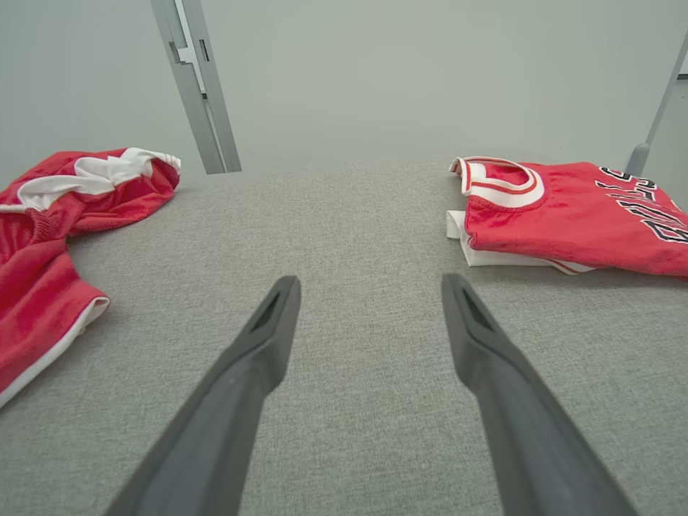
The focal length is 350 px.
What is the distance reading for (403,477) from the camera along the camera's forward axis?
165mm

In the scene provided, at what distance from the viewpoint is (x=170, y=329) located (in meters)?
0.235

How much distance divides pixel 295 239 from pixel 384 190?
4.86 inches

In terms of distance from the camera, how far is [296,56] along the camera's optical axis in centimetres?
66.1

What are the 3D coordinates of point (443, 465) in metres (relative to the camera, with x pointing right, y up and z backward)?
(0.048, -0.100, -0.168)

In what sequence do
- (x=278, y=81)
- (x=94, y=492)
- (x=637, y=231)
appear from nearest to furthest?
1. (x=94, y=492)
2. (x=637, y=231)
3. (x=278, y=81)

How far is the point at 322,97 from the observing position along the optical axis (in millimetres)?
707

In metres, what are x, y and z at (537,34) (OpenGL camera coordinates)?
(0.381, 0.439, -0.666)

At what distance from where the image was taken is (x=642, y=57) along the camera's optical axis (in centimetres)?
69.8

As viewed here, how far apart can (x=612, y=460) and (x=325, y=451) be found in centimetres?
13.9

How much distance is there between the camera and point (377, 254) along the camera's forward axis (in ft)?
0.937

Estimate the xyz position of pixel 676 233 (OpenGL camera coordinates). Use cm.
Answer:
(25.6, 1.8, -25.6)

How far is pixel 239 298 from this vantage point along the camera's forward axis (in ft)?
0.832

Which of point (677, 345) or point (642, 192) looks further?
point (642, 192)

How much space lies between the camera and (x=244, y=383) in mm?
73

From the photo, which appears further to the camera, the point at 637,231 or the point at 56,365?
the point at 637,231

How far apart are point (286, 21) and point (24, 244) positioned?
565 millimetres

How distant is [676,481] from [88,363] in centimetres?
32.2

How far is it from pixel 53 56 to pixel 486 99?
2.726 feet

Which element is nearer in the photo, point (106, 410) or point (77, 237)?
point (106, 410)

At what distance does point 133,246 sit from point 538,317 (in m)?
0.328

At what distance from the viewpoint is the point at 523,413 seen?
0.064 meters

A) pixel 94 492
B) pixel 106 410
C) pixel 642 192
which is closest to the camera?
pixel 94 492
